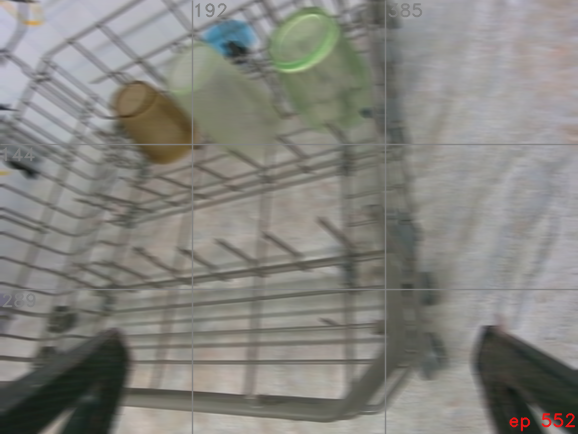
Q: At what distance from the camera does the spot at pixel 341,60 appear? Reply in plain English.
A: Looks like 11.9 inches.
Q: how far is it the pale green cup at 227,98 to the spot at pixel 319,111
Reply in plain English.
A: My estimate is 3.4 inches.
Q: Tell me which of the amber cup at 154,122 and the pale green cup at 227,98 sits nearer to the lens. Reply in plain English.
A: The pale green cup is closer.
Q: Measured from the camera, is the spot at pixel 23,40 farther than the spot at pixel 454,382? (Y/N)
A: Y
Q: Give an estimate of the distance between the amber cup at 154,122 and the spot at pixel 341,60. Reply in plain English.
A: It's about 8.4 inches.
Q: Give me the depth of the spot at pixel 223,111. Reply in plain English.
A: Somewhere near 13.4 inches.
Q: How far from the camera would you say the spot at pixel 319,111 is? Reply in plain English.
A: That's 13.3 inches.
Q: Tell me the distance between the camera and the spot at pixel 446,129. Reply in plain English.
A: The camera is 13.8 inches from the spot at pixel 446,129.
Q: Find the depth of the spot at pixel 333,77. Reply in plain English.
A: Looks like 12.1 inches.
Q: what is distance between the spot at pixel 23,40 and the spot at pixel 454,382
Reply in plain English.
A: Estimated: 30.8 inches.
